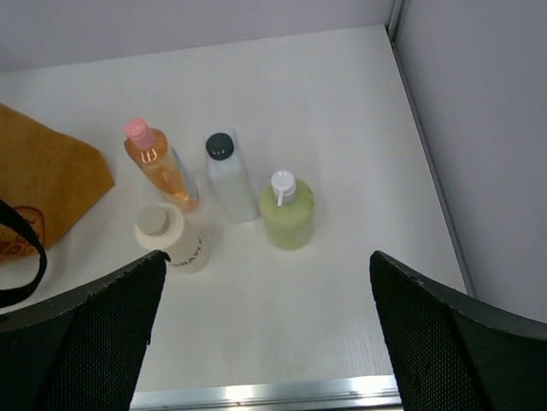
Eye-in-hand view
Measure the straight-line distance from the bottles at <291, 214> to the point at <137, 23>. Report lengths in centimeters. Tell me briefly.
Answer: Roughly 57.8 cm.
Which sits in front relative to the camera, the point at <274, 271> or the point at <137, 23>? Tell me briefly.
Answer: It's the point at <274, 271>.
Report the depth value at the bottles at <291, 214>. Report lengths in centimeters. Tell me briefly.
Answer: Roughly 44.4 cm.
